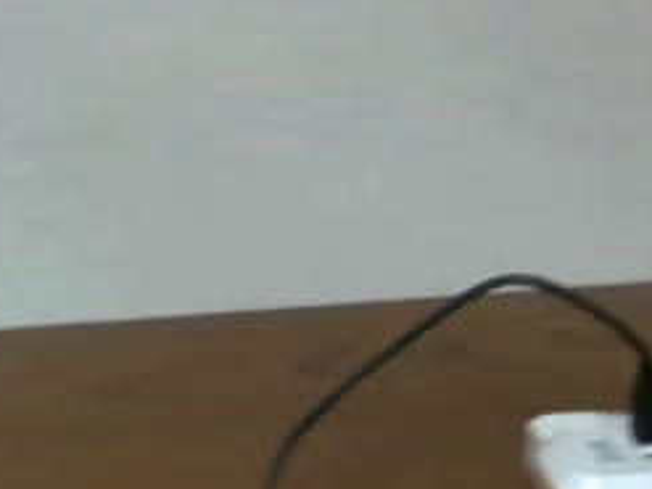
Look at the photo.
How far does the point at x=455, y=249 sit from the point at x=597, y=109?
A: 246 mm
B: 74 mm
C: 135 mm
C
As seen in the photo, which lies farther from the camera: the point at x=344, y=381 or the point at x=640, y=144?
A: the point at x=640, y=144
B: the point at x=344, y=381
A
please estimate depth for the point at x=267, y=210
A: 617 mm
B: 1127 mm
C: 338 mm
A
